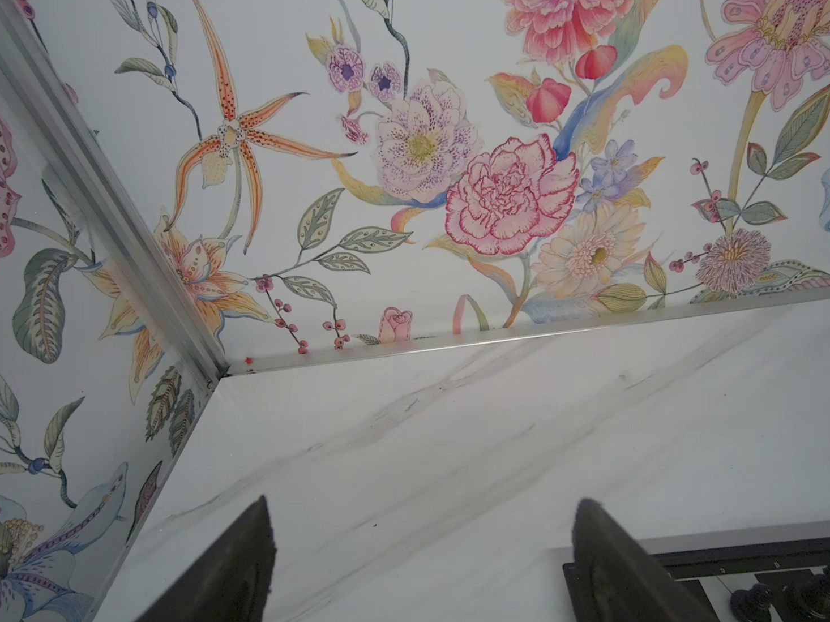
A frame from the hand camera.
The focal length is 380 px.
**Question:** In the direction the gripper is pointing, how far off is the black pawn @ (752, 602)? Use millimeters. Return JSON.
**Answer:** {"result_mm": 69}

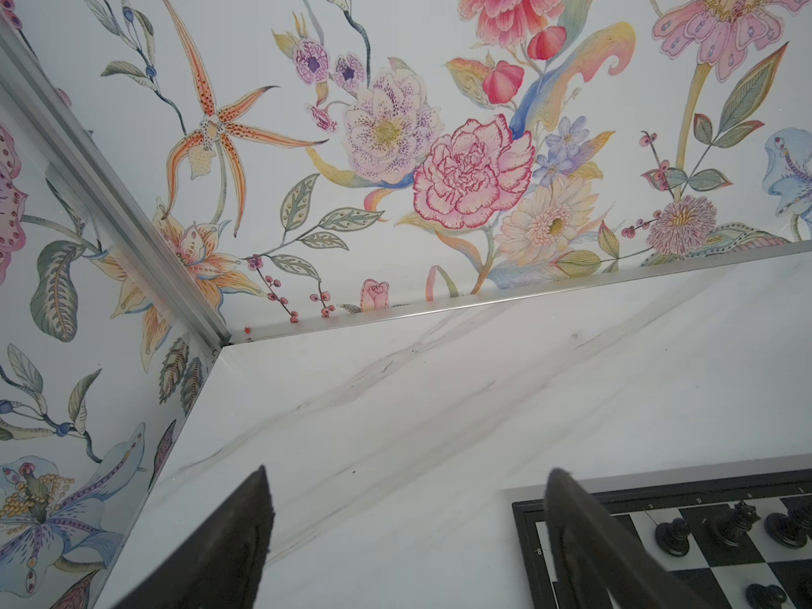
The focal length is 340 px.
**Question:** In the direction the gripper is pointing, how far off is the black pawn @ (787, 527)? Use millimeters. Return JSON.
**Answer:** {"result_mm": 77}

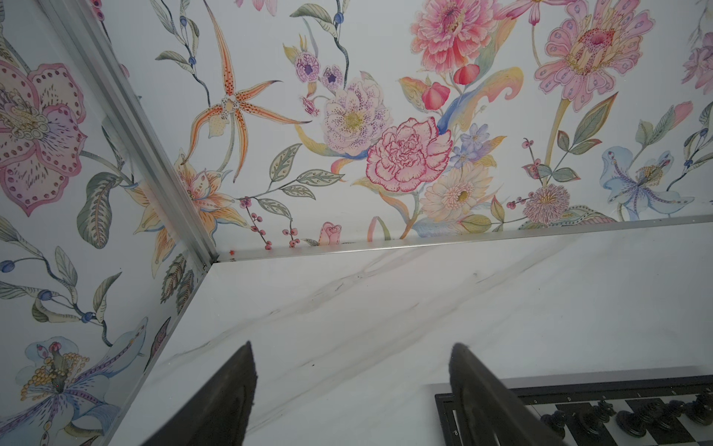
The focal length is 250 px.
**Question:** In the direction the gripper is pointing, how far off is the black pawn @ (555, 420)? Use millimeters. Return JSON.
**Answer:** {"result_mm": 69}

